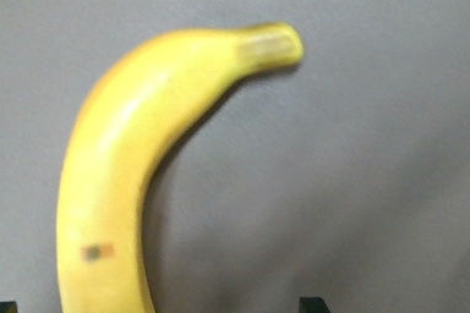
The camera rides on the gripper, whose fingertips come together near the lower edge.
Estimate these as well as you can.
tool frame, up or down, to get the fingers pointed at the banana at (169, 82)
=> Go up.
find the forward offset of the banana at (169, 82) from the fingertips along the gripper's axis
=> 1.5 cm or so.
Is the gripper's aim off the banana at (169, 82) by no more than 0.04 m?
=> no
